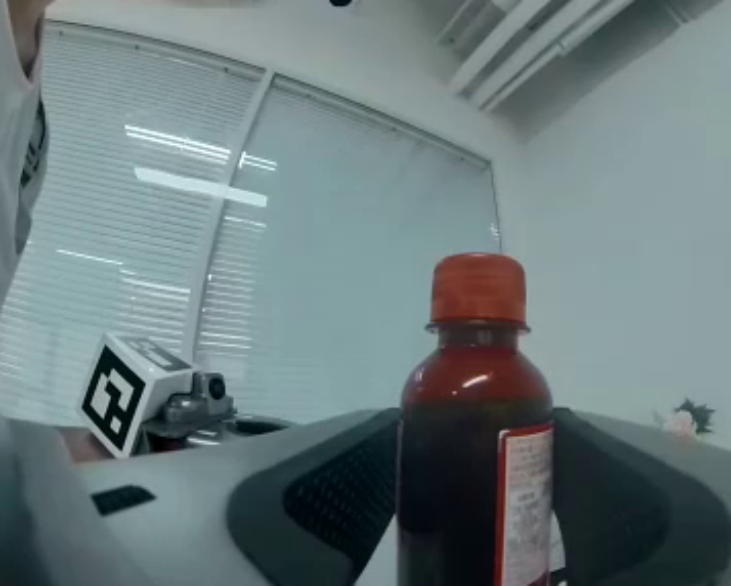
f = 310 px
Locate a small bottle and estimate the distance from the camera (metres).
column 474, row 449, 0.077 m
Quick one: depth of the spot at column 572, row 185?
1.173 m
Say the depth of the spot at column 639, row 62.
0.780 m
